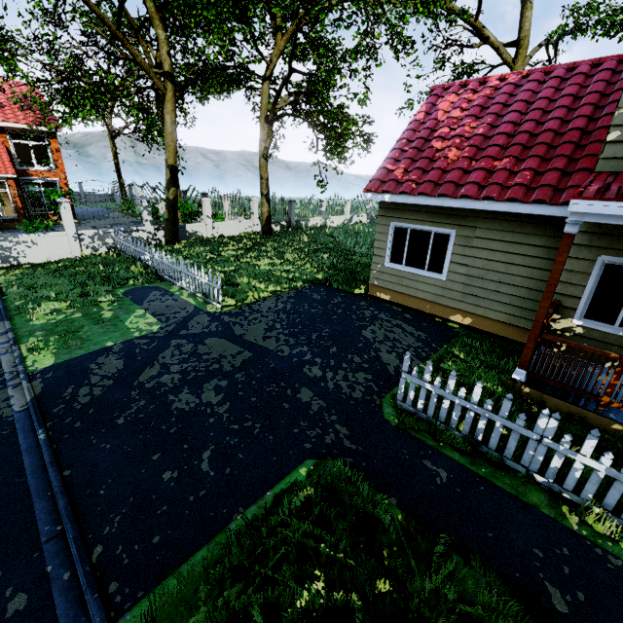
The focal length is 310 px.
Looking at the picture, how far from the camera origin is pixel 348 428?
4984mm

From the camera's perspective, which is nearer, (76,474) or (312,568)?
(312,568)

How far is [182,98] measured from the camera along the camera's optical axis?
17.7m

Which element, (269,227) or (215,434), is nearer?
(215,434)

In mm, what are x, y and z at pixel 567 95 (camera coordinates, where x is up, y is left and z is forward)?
(5251, -6223, 7586)

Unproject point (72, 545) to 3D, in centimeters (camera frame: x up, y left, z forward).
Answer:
(-251, 257, 335)

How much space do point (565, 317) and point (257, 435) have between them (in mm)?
6533

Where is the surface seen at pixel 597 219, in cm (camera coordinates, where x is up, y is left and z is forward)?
(128, -397, 432)

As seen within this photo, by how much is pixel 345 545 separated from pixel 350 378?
3.12m

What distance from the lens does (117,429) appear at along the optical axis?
16.0 feet

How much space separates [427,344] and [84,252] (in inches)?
604

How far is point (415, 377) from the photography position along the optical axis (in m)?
5.10

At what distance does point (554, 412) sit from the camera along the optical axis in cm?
526

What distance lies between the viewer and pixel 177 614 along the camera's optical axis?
276 centimetres

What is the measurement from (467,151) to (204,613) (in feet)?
33.1

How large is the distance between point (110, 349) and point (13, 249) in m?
10.1

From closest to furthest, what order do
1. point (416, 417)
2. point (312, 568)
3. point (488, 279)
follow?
point (312, 568) → point (416, 417) → point (488, 279)

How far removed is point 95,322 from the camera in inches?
322

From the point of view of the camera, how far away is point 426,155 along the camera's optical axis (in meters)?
8.78

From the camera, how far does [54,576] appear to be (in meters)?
3.13

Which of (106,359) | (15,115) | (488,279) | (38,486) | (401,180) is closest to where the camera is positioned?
(38,486)

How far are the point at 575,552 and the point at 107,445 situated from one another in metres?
6.06

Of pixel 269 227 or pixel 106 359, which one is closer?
pixel 106 359
